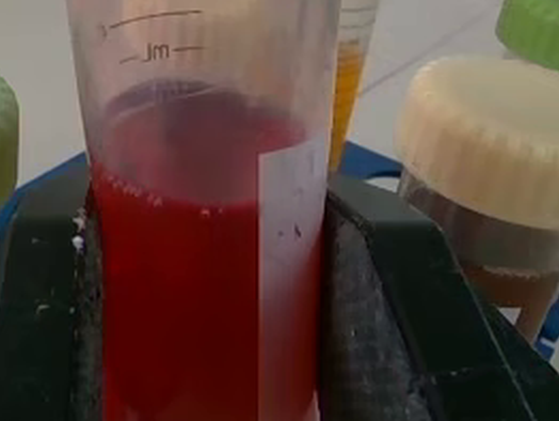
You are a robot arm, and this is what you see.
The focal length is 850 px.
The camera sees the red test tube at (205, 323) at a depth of 8.1 centimeters.
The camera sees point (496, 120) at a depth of 13.6 centimeters.
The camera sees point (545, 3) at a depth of 18.9 centimeters.
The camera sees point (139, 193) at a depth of 7.8 centimeters.
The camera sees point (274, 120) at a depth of 7.6 centimeters.
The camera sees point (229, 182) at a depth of 7.6 centimeters.
